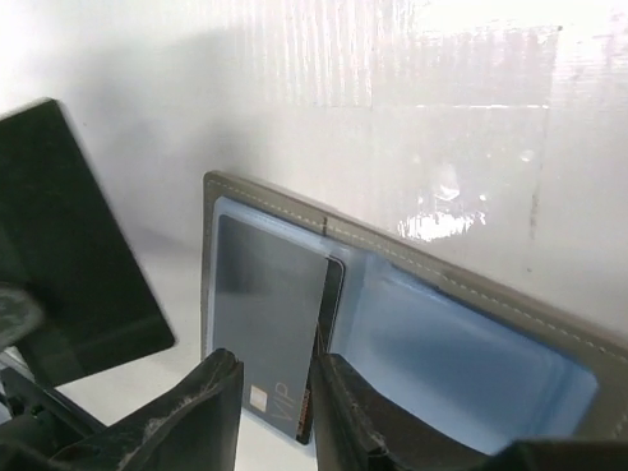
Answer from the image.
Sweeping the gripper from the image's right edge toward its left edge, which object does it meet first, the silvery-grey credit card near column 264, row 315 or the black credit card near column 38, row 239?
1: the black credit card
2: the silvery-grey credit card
2
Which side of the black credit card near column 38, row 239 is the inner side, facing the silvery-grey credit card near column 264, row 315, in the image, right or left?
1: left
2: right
2
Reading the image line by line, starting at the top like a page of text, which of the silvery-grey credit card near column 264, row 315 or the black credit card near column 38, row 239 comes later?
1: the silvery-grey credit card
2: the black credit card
1
